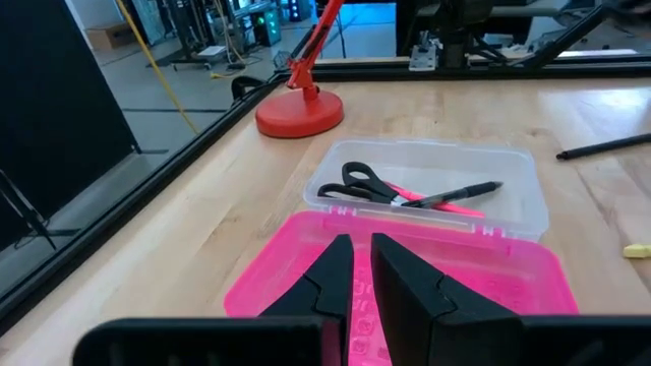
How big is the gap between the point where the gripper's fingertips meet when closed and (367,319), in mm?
159

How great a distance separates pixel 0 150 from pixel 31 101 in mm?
331

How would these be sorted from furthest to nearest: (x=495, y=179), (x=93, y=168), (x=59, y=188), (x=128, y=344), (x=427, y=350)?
(x=93, y=168), (x=59, y=188), (x=495, y=179), (x=427, y=350), (x=128, y=344)

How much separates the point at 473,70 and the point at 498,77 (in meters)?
0.050

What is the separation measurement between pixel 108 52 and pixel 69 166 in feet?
11.237

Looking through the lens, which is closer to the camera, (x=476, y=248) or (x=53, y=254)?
(x=476, y=248)

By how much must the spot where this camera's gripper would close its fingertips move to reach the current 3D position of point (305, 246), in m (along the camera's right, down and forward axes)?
(-0.032, 0.039, 0.209)

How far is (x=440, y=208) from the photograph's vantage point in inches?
13.31

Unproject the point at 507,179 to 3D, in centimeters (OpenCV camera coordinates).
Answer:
(20.4, -0.8, 37.4)

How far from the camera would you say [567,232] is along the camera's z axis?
302 millimetres

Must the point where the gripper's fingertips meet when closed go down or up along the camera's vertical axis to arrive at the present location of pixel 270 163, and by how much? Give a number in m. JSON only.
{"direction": "up", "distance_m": 0.052}

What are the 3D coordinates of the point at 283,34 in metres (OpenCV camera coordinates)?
(-0.663, -2.250, 4.838)

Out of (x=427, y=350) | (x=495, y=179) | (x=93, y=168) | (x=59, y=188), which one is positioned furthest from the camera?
(x=93, y=168)

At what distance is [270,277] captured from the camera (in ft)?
0.933

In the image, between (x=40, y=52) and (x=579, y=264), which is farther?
(x=40, y=52)

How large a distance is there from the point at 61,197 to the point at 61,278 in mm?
2194

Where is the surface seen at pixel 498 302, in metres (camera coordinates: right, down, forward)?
(0.130, 0.089, 0.250)

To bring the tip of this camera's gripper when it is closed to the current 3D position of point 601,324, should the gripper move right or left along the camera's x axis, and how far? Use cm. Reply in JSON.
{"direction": "right", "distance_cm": 1.9}

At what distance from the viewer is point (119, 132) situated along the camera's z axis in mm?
2470

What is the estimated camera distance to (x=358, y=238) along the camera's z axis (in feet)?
1.026

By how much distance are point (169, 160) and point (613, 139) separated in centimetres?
59.4

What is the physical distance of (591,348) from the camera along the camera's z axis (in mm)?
35

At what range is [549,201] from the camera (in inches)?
13.30

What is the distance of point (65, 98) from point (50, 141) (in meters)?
0.305

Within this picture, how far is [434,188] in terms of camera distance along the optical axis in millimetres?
377

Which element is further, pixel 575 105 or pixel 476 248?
pixel 575 105

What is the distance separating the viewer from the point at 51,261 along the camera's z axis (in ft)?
1.037
